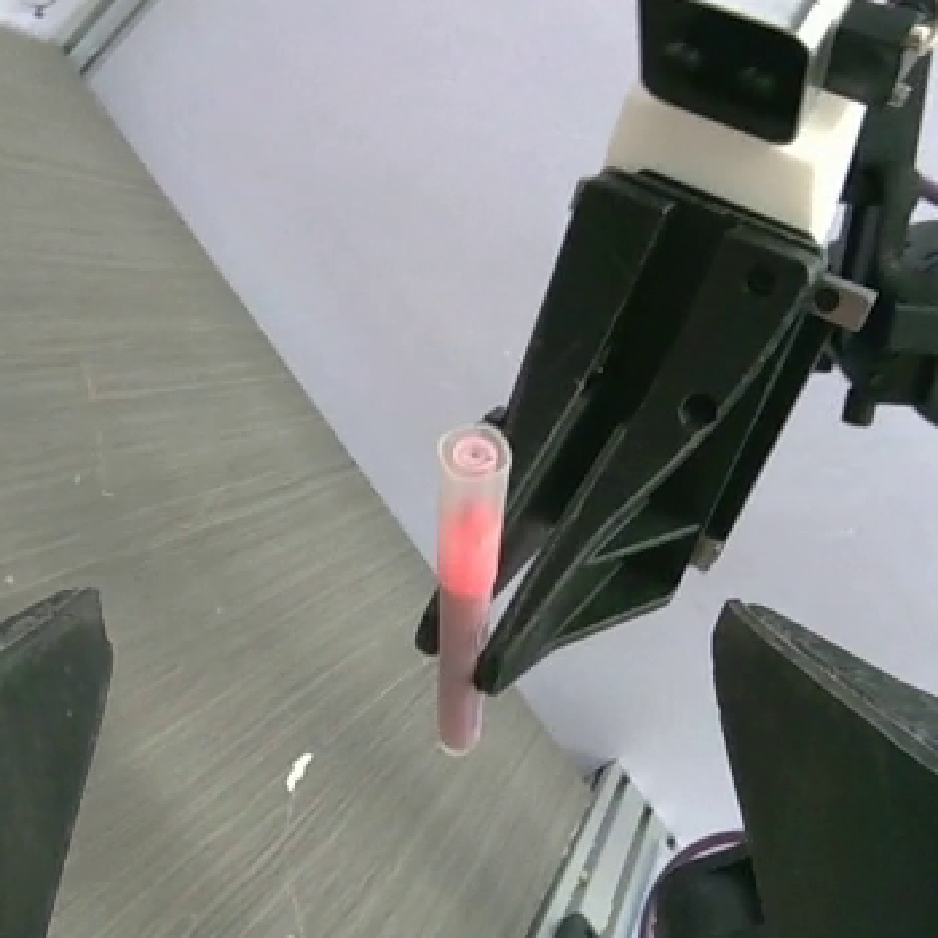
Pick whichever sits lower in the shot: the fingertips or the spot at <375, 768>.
The spot at <375, 768>.

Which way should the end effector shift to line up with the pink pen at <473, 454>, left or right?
Right.

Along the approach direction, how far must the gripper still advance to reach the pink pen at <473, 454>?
~42 mm.

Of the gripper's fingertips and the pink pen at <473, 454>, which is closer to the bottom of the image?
The gripper's fingertips.

